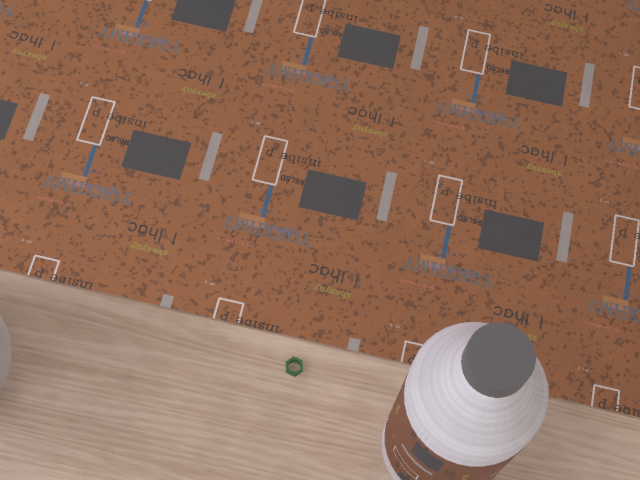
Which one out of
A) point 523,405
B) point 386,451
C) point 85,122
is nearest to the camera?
point 523,405

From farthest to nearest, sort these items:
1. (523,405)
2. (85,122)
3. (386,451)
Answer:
(85,122)
(386,451)
(523,405)

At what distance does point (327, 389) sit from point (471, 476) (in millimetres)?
120

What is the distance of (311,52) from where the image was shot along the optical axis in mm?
1588

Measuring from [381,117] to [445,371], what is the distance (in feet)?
3.544

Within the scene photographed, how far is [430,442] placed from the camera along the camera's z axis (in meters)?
0.514

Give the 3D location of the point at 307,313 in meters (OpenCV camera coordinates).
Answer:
(-0.016, 0.095, 1.427)

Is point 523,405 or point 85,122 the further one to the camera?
point 85,122

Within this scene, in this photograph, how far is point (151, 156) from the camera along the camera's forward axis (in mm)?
1505

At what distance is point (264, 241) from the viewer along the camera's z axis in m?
1.464

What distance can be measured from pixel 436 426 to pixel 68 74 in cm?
116.7

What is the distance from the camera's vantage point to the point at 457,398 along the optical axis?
1.610 ft

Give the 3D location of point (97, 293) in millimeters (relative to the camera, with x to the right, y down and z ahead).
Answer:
(-131, 31, 649)

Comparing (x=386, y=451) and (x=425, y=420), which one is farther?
(x=386, y=451)

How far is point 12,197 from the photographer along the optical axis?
1.469 m

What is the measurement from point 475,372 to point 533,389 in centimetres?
4.6

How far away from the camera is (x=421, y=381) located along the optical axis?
509mm

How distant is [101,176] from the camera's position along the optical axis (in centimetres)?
148.9

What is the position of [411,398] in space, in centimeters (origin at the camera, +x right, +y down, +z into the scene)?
(4.3, 7.4, 51.3)

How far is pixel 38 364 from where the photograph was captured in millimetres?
629

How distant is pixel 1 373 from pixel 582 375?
95.7 cm
